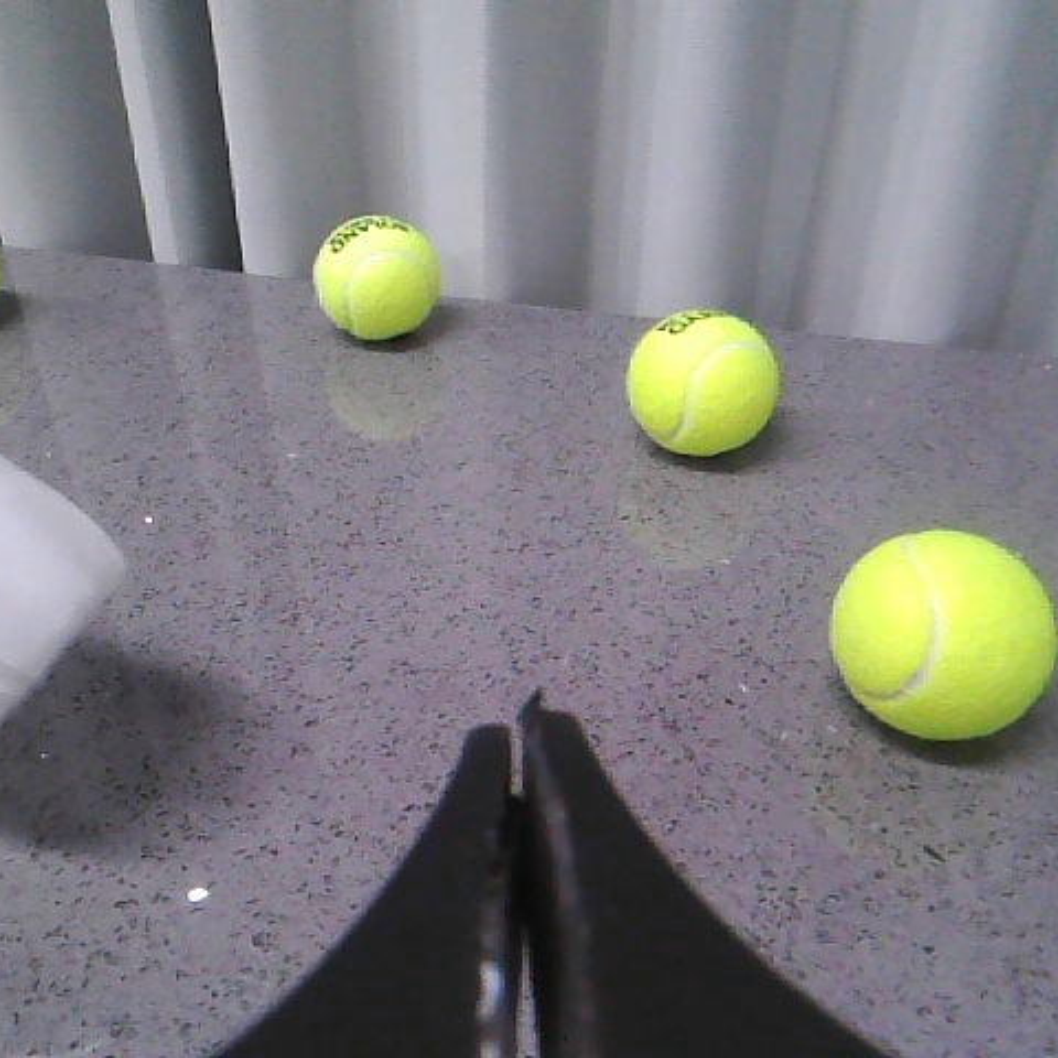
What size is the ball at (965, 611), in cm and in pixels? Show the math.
Real size: about 6.6 cm
Endpoints: (868, 709), (1019, 558)
Size in the image = sqrt((1019 - 868)^2 + (709 - 558)^2) = 214 px
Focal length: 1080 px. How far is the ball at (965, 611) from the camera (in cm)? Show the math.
Distance from the camera = focal length * real size / size in the image = 1080 * 6.6 / 214 = 33.3 cm
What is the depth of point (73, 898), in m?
0.299
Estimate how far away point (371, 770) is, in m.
0.338
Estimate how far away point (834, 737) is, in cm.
35.0
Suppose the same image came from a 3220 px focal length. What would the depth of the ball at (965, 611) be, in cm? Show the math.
Distance from the camera = focal length * real size / size in the image = 3220 * 6.6 / 214 = 99.3 cm
